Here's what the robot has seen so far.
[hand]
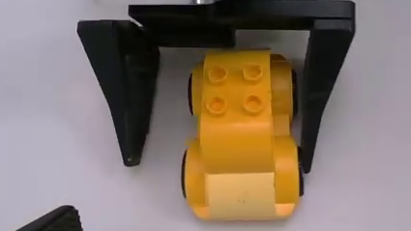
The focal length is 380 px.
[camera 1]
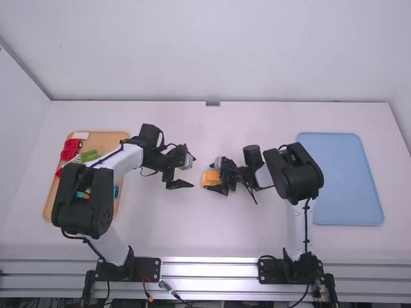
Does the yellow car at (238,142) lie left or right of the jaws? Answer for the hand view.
left

